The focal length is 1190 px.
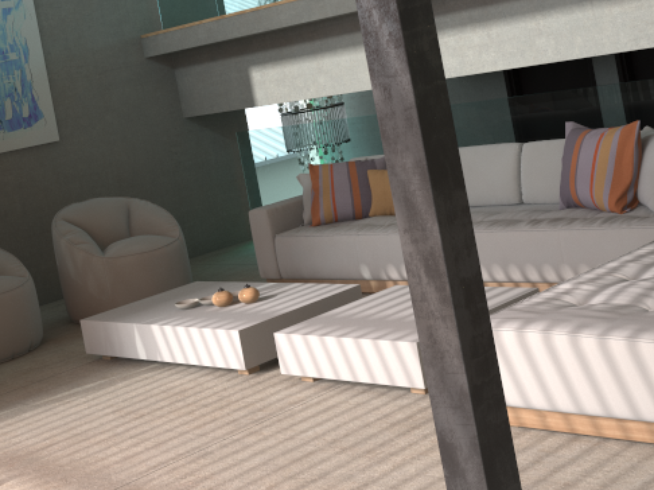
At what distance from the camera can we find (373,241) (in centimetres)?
733

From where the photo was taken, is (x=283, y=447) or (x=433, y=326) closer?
(x=433, y=326)

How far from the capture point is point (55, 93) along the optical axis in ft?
30.7

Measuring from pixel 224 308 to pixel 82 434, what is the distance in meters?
1.27

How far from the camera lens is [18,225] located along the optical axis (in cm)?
913

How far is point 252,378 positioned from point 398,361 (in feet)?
3.42

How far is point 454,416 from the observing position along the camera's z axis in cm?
284

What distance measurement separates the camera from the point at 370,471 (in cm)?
448

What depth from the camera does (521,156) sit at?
290 inches

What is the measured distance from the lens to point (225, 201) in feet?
34.8

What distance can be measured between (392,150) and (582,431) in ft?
6.66

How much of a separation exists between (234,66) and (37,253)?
219cm

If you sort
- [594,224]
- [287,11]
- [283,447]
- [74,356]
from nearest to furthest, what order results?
[283,447] < [594,224] < [74,356] < [287,11]

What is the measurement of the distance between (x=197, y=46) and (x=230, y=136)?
1.33 meters

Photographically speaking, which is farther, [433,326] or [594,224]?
[594,224]

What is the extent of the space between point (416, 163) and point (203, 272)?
6856mm

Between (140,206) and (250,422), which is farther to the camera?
(140,206)

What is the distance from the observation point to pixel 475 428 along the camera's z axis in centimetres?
281

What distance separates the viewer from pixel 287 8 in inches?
341

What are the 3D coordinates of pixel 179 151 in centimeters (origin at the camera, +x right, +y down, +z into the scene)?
(-128, -80, 1024)

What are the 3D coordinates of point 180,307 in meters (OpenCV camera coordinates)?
(-0.82, 0.35, 6.74)

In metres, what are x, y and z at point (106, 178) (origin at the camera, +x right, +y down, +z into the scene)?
(-1.81, -0.54, 9.71)

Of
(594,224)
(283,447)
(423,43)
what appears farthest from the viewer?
(594,224)
